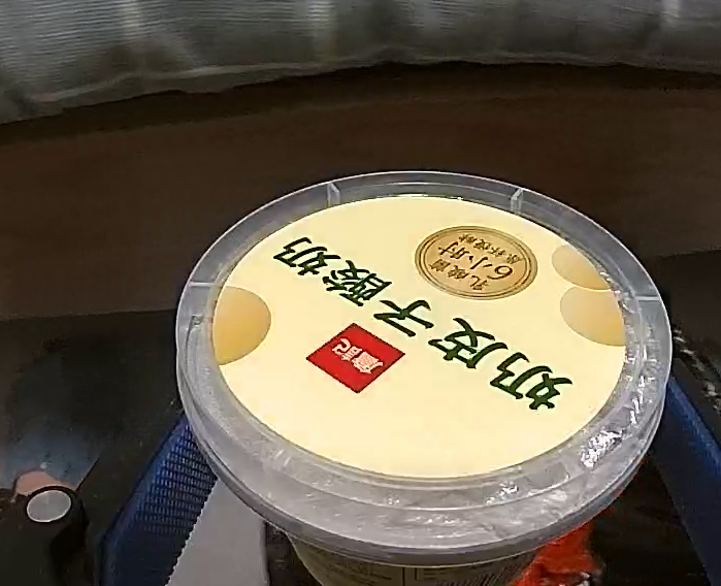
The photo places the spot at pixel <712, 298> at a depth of 61 centimetres.
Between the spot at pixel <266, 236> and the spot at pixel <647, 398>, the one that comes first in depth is the spot at pixel <647, 398>.
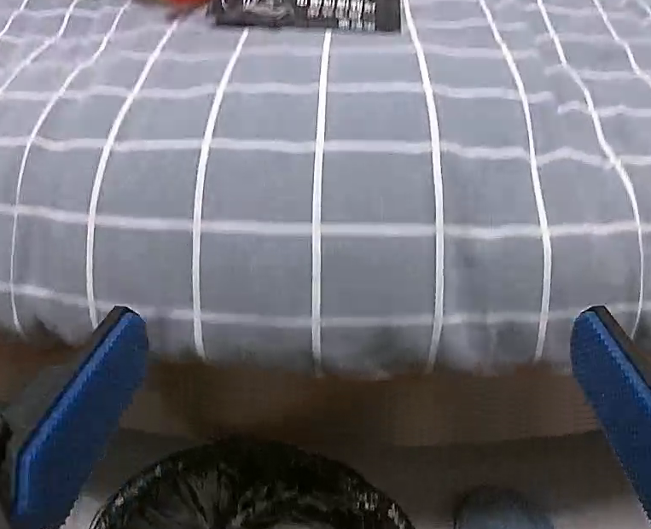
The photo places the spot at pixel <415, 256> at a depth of 21 centimetres.
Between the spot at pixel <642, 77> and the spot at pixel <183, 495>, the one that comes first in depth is the spot at pixel <642, 77>.
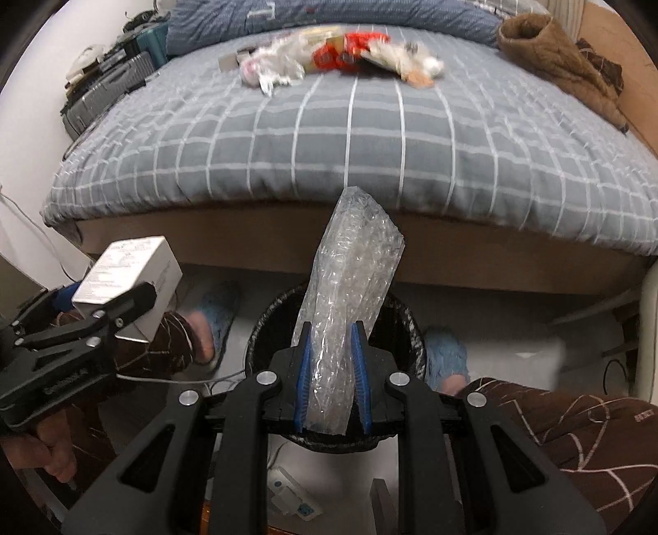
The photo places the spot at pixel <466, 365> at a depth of 51 centimetres.
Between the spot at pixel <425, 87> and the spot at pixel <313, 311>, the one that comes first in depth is the spot at pixel <313, 311>.
